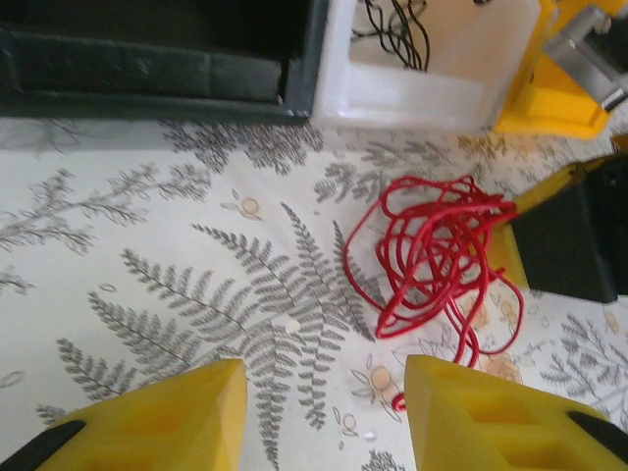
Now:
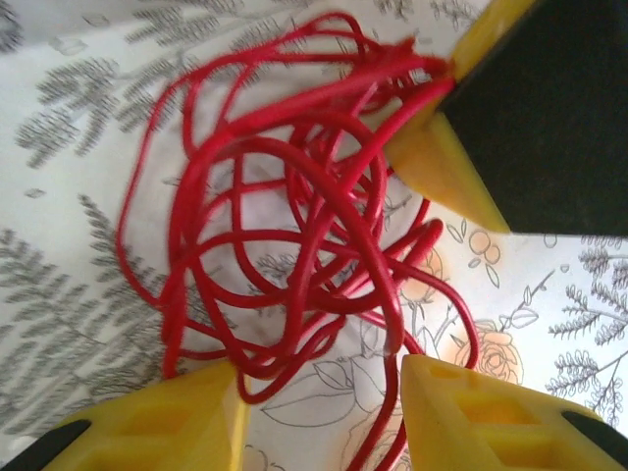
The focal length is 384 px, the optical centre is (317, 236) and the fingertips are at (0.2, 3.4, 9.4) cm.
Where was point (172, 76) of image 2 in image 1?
[376, 180]
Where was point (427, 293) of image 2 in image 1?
[477, 326]
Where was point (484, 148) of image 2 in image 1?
[525, 244]
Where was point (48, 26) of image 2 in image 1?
[333, 145]
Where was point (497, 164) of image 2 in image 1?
[531, 254]
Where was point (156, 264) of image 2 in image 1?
[358, 262]
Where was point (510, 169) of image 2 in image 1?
[534, 255]
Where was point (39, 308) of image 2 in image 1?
[310, 264]
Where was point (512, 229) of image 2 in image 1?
[530, 285]
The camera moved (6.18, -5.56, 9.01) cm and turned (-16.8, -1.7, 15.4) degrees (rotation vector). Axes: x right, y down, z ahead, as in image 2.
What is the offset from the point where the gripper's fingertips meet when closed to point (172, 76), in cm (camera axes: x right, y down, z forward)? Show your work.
Match in image 1: (376, 180)
Lens distortion: small
With the camera's turn undone = (376, 180) rotated by (16.8, 1.7, -15.4) degrees = (359, 40)
Disparity in x = 359 − 172 = 187 px
Pixels from centre = 359 − 317 = 42 px
Depth = (focal length × move right − pixels from centre × move ahead) / disparity = (384 × 6.18 − 42 × 9.01) / 187 = (2373.12 − 378.42) / 187 = 1994.7 / 187 = 10.7 cm
Right of the camera = (x − centre x) × depth / focal length = (172 − 317) × 10.7 / 384 = -4.0 cm
Down from the camera = (y − centre y) × depth / focal length = (76 − 236) × 10.7 / 384 = -4.5 cm
Offset = (right, down, depth) − fingertips = (-4.0, -4.5, 10.7) − (0.2, 3.4, 9.4) = (-4.2, -7.9, 1.3) cm
Is that point where the fingertips would close? no
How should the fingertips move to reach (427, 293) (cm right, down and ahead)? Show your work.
Match in image 1: (477, 326)
Lens distortion: small
With the camera's turn undone = (477, 326) rotated by (16.8, 1.7, -15.4) degrees = (492, 166)
Disparity in y = 166 − 293 = -127 px
Pixels from centre = 166 − 236 = -70 px
Depth = (focal length × move down − pixels from centre × move ahead) / disparity = (384 × (-5.56) − (-70) × 9.01) / (-127) = (-2135.04 − (-630.7)) / (-127) = -1504.34 / (-127) = 11.8 cm
Right of the camera = (x − centre x) × depth / focal length = (427 − 317) × 11.8 / 384 = 3.4 cm
Down from the camera = (y − centre y) × depth / focal length = (293 − 236) × 11.8 / 384 = 1.8 cm
Offset = (right, down, depth) − fingertips = (3.4, 1.8, 11.8) − (0.2, 3.4, 9.4) = (3.2, -1.6, 2.4) cm
Is that point where the fingertips would close? no
